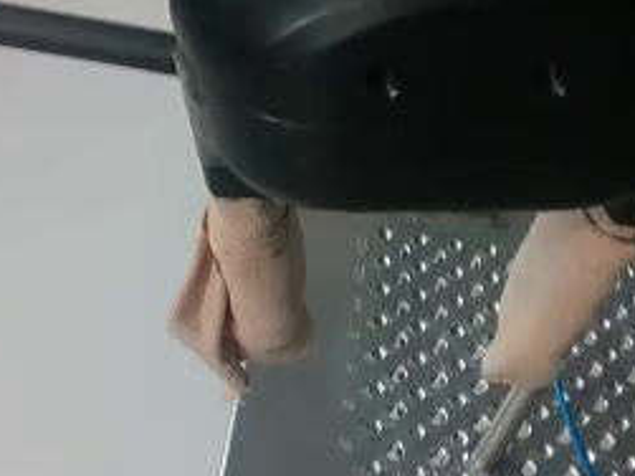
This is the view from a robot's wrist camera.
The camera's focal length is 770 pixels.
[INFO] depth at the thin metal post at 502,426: 30.7 centimeters
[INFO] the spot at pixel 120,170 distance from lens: 45.6 centimeters
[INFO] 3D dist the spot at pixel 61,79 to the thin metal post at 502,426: 35.3 centimeters
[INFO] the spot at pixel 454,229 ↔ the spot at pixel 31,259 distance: 22.4 centimeters
